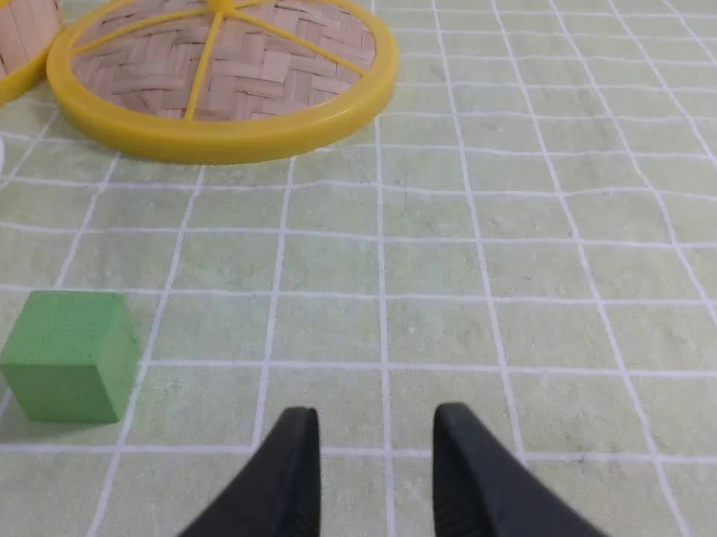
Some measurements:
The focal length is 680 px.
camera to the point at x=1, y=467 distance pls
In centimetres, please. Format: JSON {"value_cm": 23.5}
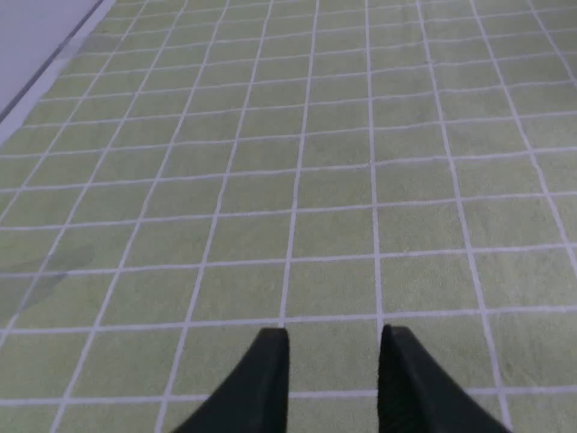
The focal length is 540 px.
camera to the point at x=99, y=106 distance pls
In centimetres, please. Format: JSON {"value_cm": 45.6}
